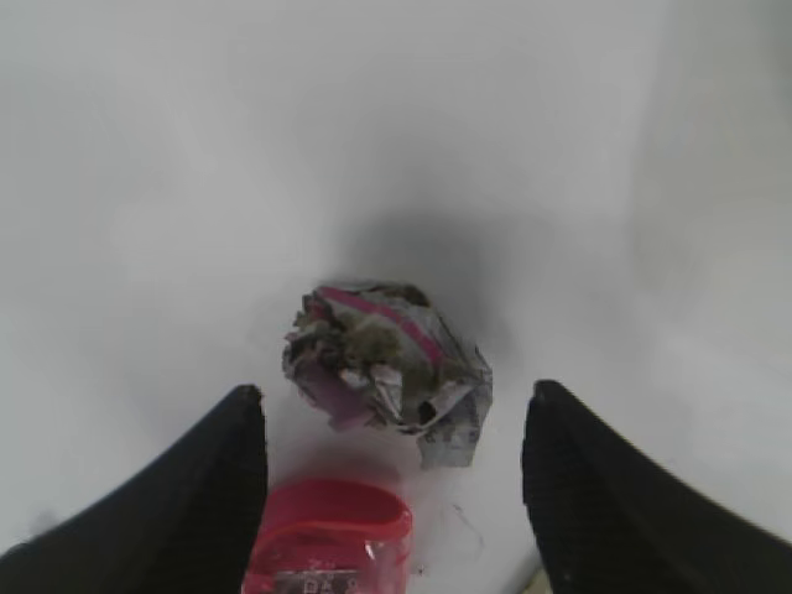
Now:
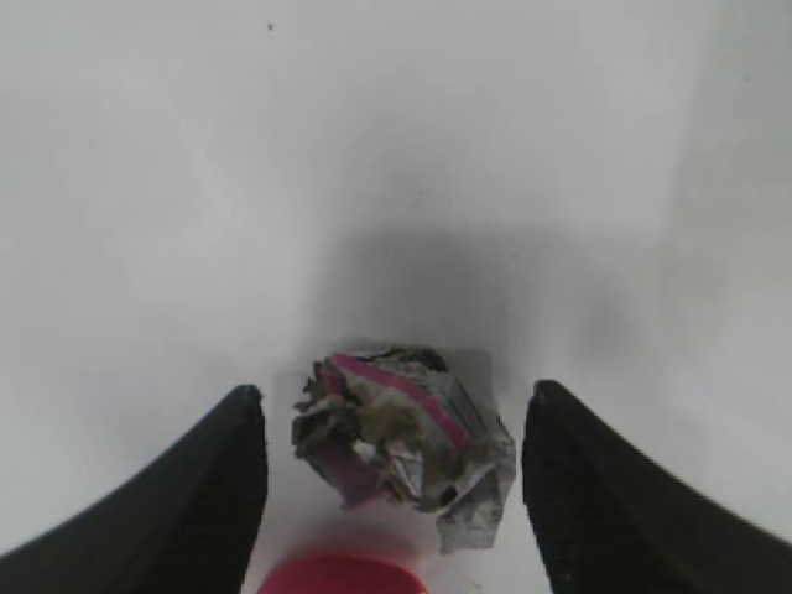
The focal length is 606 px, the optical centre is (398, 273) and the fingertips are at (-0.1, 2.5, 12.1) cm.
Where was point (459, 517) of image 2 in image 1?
[439, 437]
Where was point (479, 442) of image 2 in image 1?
[456, 363]
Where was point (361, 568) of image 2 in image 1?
[349, 487]
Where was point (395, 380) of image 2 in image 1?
[378, 309]
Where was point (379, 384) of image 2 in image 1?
[363, 312]
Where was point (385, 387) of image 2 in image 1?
[368, 314]
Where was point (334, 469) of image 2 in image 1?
[322, 391]
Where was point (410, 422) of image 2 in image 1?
[390, 342]
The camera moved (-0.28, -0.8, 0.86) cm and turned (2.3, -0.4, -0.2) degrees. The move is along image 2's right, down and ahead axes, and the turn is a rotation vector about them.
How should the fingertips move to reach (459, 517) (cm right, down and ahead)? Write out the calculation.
Same point in image 1: (439, 437)
Lens distortion: small
With the camera's turn undone = (439, 437) rotated by (-2.3, 0.4, 0.2) degrees = (443, 464)
Parallax in y = 464 - 517 = -53 px
Pixels from centre = 464 - 273 = 191 px
Depth = (focal length · move down - pixels from centre · move ahead) / parallax = (606 · (-0.8) - 191 · 0.86) / (-53) = (-484.8 - 164.26) / (-53) = -649.06 / (-53) = 12.2 cm
Right of the camera = (x - centre x) · depth / focal length = (459 - 398) · 12.2 / 606 = 1.2 cm
Down from the camera = (y - centre y) · depth / focal length = (517 - 273) · 12.2 / 606 = 4.9 cm
From the fingertips = (right, down, depth) - fingertips = (1.2, 4.9, 12.2) - (-0.1, 2.5, 12.1) = (1.3, 2.4, 0.1) cm
Between the fingers? no
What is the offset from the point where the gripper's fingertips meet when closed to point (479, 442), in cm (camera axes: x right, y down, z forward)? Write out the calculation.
Same point in image 1: (456, 363)
Lens distortion: small
With the camera's turn undone = (456, 363) rotated by (-2.3, 0.4, 0.2) degrees = (460, 388)
Parallax in y = 388 - 442 = -54 px
Pixels from centre = 388 - 273 = 115 px
Depth = (focal length · move down - pixels from centre · move ahead) / parallax = (606 · (-0.8) - 115 · 0.86) / (-54) = (-484.8 - 98.9) / (-54) = -583.7 / (-54) = 10.8 cm
Right of the camera = (x - centre x) · depth / focal length = (479 - 398) · 10.8 / 606 = 1.4 cm
Down from the camera = (y - centre y) · depth / focal length = (442 - 273) · 10.8 / 606 = 3.0 cm
From the fingertips = (right, down, depth) - fingertips = (1.4, 3.0, 10.8) - (-0.1, 2.5, 12.1) = (1.5, 0.5, -1.3) cm
Between the fingers? yes
